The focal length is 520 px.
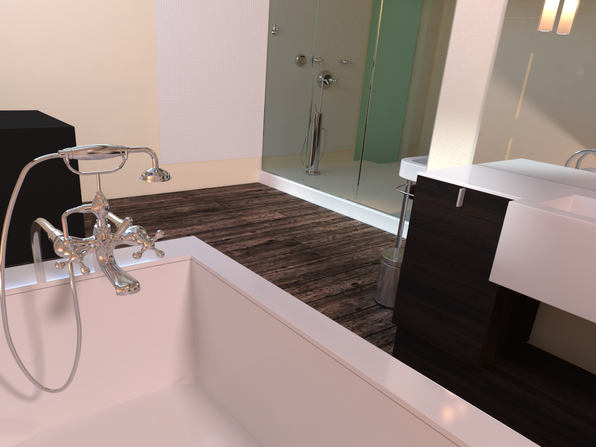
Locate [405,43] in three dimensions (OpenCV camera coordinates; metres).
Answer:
(0.74, -1.38, 3.56)

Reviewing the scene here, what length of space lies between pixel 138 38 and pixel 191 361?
3.29 meters

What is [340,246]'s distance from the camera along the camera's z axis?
11.8ft

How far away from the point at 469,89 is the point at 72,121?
3.05m

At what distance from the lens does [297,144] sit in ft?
15.3

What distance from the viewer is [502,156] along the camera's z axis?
6.60ft

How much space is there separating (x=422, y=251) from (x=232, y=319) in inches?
34.5

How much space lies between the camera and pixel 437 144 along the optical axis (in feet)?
7.39

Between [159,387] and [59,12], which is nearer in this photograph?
[159,387]

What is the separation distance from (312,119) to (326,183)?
1.86 ft

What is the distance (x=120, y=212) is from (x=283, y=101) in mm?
1783

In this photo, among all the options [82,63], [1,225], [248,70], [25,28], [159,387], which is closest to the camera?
[159,387]

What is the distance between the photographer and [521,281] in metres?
1.57

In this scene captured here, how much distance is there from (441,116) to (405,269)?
27.4 inches

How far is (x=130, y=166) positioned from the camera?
4325 millimetres

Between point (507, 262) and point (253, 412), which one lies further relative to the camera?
point (507, 262)

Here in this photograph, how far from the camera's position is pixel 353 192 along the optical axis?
420 cm

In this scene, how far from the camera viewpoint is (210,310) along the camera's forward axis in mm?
1478

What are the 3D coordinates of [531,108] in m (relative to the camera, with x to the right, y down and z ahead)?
(0.86, -0.50, 1.89)

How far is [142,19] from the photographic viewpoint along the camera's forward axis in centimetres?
401

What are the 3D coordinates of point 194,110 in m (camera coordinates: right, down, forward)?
(-0.91, -1.17, 4.51)

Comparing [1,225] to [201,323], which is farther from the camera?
[1,225]

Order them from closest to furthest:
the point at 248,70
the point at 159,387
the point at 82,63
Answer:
the point at 159,387, the point at 82,63, the point at 248,70
